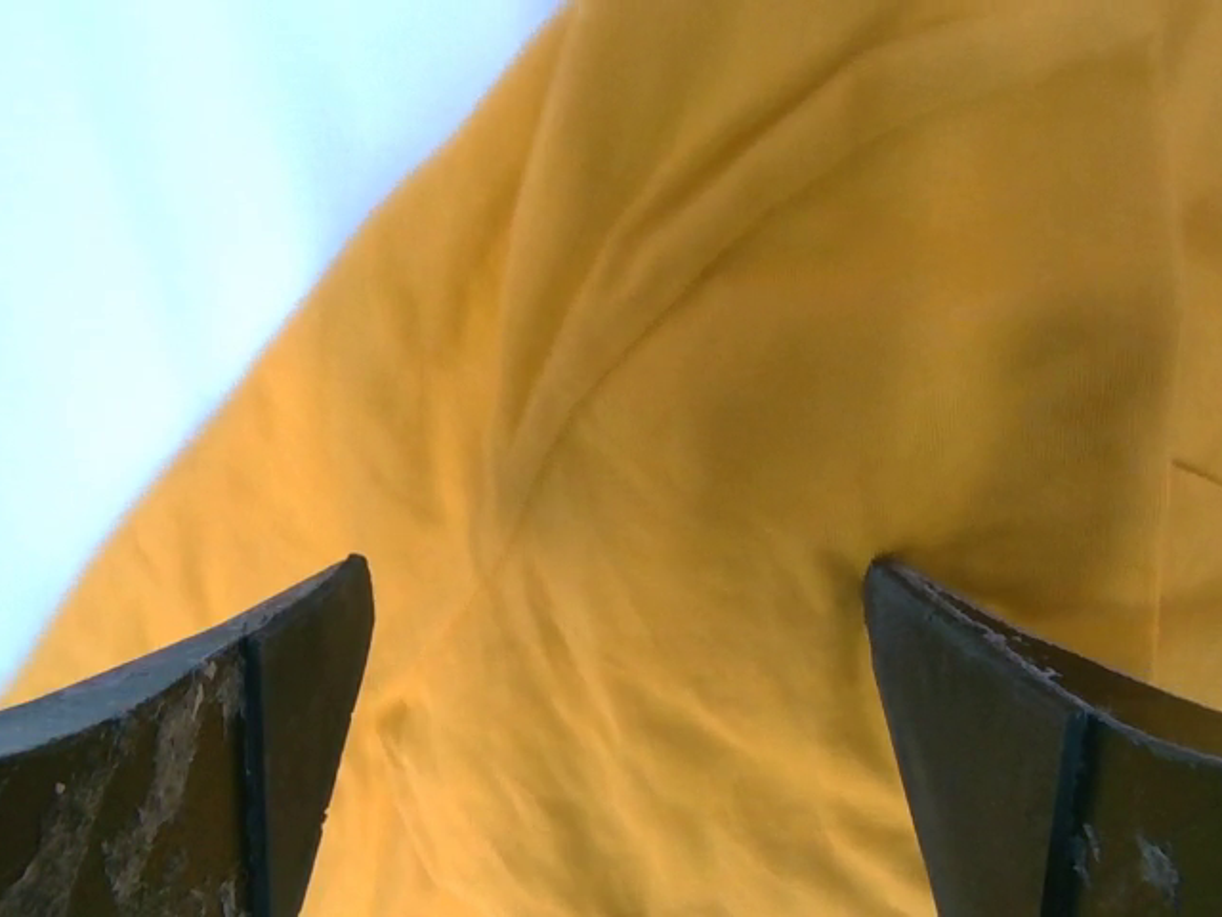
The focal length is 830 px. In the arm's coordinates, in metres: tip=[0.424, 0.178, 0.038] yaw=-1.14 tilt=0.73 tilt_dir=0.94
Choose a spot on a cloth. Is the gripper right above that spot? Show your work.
Cloth: pixel (823, 344)
Going straight down, the gripper lands at: (647, 553)
Error right in the picture ~ 0.031 m
Error up in the picture ~ 0.042 m
Picture right, in the arm's axes = (cos(yaw), sin(yaw)) = (cos(-1.14), sin(-1.14)) = (0.418, -0.909)
Picture up, in the arm's axes = (-sin(yaw), cos(yaw)) = (0.909, 0.418)
Move = error right * picture right + error up * picture up = 0.031 * (0.418, -0.909) + 0.042 * (0.909, 0.418) = (0.051, -0.011) m
Goal = tip + move = (0.424, 0.178) + (0.051, -0.011) = (0.475, 0.167) m
Length of the move = sqrt(0.051**2 + (-0.011)**2) = 0.052 m
Lined up (within 0.02 m)? 0.052 >= 0.02, so no
